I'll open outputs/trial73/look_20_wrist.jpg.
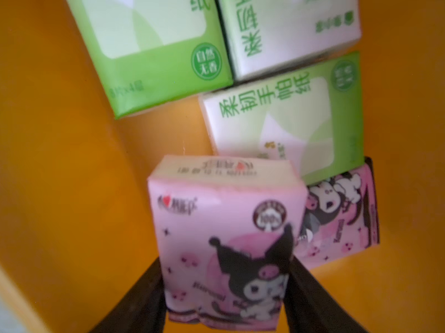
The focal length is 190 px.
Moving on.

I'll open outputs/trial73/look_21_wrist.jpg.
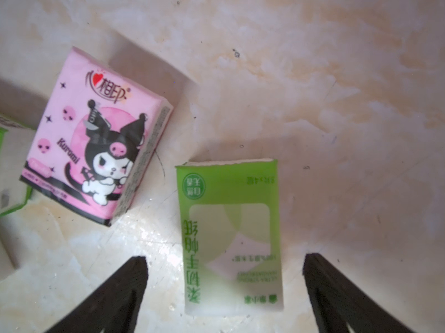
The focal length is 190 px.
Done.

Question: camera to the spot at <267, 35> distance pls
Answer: Estimated at 11.0 centimeters.

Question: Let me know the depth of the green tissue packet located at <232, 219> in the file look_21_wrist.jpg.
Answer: Somewhere near 9.1 centimeters.

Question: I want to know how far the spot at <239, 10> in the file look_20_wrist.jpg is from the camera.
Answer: Close to 7.2 centimeters.

